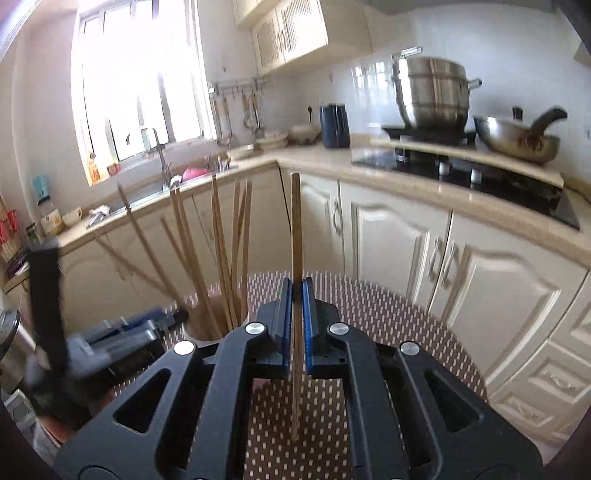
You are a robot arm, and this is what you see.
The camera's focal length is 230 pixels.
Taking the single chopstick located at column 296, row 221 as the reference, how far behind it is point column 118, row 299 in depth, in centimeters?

62.7 centimeters

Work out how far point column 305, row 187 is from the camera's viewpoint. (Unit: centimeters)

96.5 centimeters

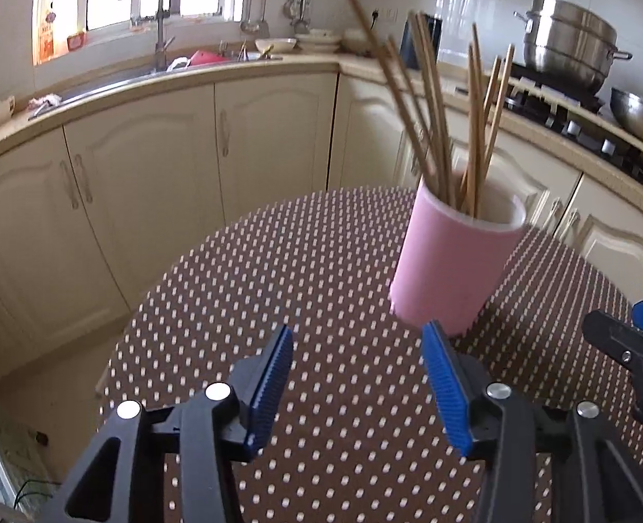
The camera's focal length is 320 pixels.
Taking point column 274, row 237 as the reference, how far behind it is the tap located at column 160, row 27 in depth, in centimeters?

47.4 centimeters

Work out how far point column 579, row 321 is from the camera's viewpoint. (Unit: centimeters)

24.9 centimeters

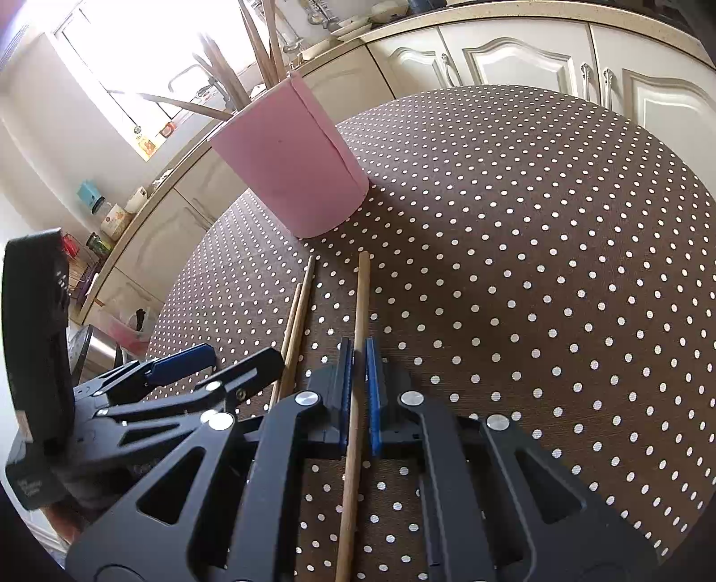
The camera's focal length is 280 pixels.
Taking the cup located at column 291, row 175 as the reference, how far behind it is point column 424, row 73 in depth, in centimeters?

51.0 centimeters

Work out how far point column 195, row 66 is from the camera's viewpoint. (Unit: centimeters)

82.1 centimeters

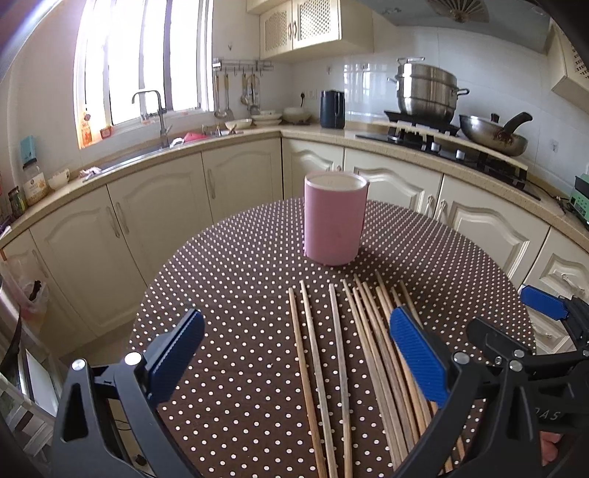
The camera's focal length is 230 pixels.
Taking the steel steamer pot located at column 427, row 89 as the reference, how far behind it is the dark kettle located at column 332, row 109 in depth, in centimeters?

45.0 centimeters

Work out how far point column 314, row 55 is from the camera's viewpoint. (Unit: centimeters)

114.6 centimeters

